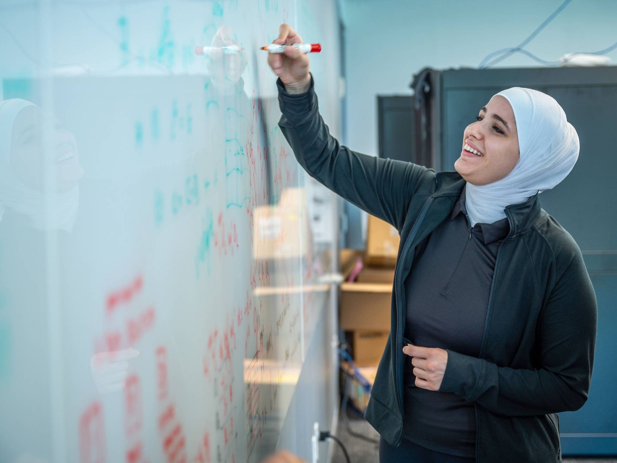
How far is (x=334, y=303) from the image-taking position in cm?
280

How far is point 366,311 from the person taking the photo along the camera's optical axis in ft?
9.90

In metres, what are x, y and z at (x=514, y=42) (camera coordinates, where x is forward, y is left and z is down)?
(4.10, -1.61, -1.47)

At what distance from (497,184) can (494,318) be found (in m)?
0.27

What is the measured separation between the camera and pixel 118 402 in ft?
1.22

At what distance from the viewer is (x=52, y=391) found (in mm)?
295

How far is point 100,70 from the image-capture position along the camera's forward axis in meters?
0.34

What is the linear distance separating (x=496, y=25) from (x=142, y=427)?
14.4ft

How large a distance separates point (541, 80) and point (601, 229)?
690 mm

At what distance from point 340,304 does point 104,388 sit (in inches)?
109

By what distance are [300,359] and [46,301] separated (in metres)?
1.04

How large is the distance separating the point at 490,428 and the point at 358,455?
153cm

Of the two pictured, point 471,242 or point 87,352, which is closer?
point 87,352

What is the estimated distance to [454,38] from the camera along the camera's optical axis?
13.7ft

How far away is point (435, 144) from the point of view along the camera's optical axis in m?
2.27

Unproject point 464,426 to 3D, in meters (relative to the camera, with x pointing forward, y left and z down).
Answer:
(1.08, -0.32, 0.40)

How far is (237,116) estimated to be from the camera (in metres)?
0.71

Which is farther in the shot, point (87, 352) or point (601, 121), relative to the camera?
point (601, 121)

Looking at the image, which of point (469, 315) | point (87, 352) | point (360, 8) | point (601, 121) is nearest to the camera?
point (87, 352)

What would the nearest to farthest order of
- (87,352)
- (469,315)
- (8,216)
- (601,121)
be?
1. (8,216)
2. (87,352)
3. (469,315)
4. (601,121)

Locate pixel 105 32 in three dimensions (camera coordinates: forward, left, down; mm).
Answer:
(351, 135, -132)

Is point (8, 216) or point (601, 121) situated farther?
point (601, 121)

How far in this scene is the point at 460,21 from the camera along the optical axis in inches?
163
